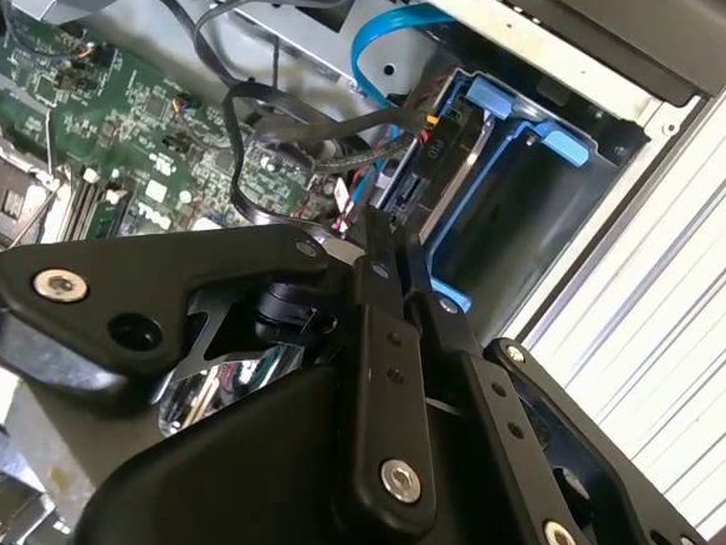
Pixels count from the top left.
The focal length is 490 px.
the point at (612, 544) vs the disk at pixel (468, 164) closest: point at (612, 544)
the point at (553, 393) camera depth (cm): 10.9
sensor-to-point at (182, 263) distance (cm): 8.9
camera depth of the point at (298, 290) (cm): 10.6
